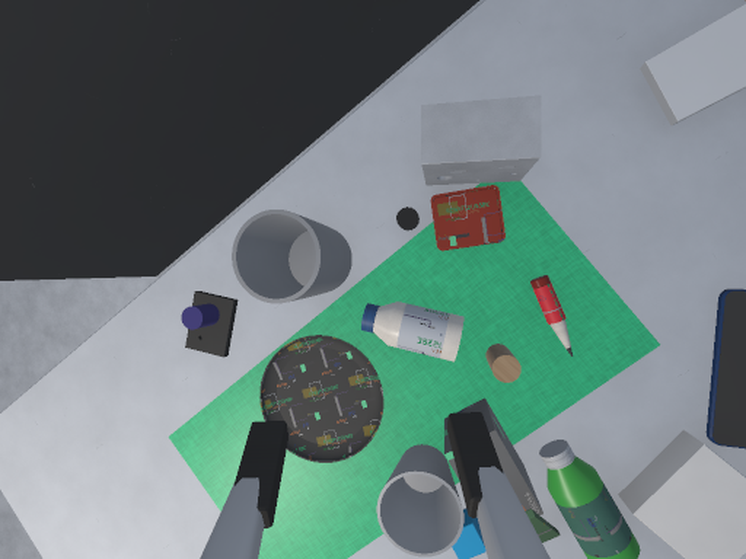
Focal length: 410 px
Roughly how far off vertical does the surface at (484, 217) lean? Around 90 degrees.
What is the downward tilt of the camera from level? Around 80 degrees.
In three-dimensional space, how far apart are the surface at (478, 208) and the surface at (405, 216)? Around 78 millimetres.
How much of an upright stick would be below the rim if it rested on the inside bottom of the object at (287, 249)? Around 119 millimetres.
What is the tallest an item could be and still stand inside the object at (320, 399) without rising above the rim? Around 11 millimetres.
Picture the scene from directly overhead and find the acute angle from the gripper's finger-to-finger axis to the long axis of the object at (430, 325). Around 14 degrees.
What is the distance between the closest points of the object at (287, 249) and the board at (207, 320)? Around 73 millimetres.
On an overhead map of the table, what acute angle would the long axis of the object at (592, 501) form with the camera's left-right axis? Around 60 degrees.
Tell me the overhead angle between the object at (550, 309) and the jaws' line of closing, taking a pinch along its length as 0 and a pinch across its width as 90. Around 69 degrees.
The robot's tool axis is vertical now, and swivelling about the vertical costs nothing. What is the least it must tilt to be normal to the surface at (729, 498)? Around 0 degrees.
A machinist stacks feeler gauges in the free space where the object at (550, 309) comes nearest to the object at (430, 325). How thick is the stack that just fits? Around 77 millimetres.
